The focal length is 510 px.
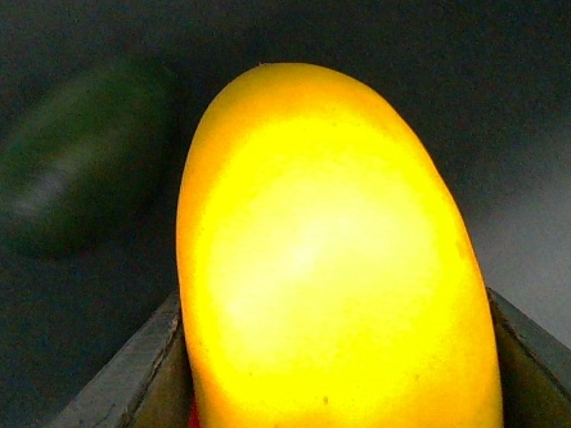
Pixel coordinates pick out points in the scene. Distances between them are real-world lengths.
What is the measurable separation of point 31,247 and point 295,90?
17.7 centimetres

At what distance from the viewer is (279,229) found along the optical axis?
0.244ft

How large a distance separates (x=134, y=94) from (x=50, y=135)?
4.2cm

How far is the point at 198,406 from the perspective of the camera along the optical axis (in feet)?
0.270

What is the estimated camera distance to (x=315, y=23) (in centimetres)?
25.0

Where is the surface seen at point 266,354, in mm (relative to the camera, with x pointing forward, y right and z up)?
(72, -3, -19)

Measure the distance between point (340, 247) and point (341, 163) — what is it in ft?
0.042

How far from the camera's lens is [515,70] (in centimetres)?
22.3

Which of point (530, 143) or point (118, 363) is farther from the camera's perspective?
point (530, 143)

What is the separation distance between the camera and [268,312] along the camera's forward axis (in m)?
0.073

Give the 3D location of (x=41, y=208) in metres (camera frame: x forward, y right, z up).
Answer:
(0.210, -0.100, 0.002)

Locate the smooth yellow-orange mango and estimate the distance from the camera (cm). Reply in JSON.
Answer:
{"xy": [323, 284], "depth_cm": 7.3}

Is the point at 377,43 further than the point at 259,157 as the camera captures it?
Yes

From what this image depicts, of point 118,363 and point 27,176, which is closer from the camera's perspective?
point 118,363

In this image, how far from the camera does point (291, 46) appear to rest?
0.824 ft

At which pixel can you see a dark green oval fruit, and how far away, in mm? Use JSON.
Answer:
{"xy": [80, 174], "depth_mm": 207}

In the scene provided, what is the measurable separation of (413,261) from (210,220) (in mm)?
31

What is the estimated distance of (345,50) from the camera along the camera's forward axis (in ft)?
0.802

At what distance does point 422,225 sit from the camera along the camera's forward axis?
7.7 cm
